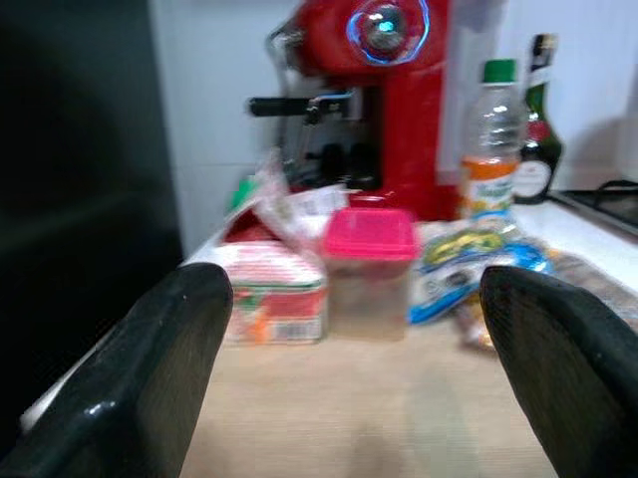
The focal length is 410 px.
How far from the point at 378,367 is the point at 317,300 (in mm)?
56

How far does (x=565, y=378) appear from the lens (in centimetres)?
6.8

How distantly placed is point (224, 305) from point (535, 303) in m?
0.067

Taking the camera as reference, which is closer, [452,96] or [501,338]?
[501,338]

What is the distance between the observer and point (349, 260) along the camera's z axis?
0.257 m

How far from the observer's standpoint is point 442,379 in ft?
0.745

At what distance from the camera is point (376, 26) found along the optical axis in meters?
0.463

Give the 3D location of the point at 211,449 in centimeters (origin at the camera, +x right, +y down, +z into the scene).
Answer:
(-5.6, 10.6, 20.4)

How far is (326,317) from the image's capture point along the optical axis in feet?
0.880

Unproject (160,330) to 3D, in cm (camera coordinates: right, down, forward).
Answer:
(-2.6, 1.5, 6.5)

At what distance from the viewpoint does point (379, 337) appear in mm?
265

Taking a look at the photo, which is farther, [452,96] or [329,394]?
[452,96]

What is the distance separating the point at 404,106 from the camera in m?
0.498

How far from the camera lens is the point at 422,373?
0.761 feet

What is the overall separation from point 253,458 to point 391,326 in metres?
0.120

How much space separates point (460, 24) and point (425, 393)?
0.444 meters

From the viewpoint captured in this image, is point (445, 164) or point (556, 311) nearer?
point (556, 311)
